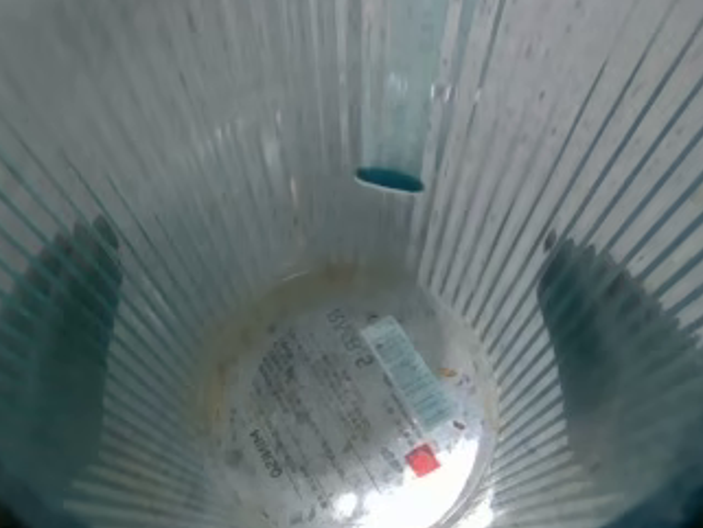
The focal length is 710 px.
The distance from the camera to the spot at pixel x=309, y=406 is 6.2 inches.
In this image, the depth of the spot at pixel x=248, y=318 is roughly 6.2 inches.
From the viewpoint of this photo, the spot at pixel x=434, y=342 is 6.4 inches away.
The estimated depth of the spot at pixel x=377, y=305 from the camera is 6.4 inches.
